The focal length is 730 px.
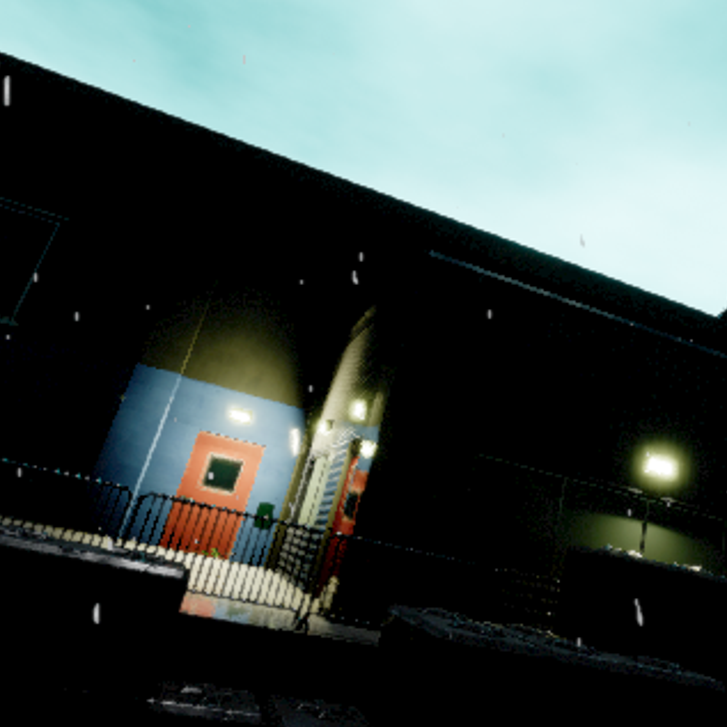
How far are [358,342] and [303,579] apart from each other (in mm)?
4840

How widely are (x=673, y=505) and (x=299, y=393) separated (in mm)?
9666

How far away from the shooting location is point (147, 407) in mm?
17565

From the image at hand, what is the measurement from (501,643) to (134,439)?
40.4 feet

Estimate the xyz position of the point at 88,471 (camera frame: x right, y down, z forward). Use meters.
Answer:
(-5.61, 2.15, 17.63)

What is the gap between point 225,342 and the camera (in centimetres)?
1831

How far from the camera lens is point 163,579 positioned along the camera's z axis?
714cm

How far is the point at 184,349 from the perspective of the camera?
1789 centimetres

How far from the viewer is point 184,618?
26.5 ft

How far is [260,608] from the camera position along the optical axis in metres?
9.70

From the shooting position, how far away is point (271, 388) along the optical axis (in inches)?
723

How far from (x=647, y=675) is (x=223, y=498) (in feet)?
40.6

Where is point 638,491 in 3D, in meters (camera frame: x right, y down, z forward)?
(4.31, 2.01, 11.17)

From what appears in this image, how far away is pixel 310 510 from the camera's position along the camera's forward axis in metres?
15.9

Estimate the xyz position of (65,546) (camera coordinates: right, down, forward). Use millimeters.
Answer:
(-2416, 1493, 7153)

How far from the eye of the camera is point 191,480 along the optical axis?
17.8 m
